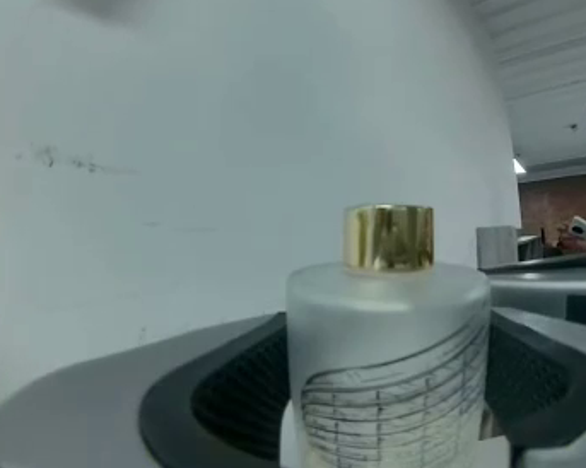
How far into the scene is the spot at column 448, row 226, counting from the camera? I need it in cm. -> Around 54.8 cm
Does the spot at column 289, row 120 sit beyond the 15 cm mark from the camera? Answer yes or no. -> Yes
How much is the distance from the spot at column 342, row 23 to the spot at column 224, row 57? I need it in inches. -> Around 9.6 in
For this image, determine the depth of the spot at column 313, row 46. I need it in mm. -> Around 341 mm
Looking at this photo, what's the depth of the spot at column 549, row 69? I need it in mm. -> Around 1252 mm
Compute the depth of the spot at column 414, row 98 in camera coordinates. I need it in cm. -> Around 48.0 cm
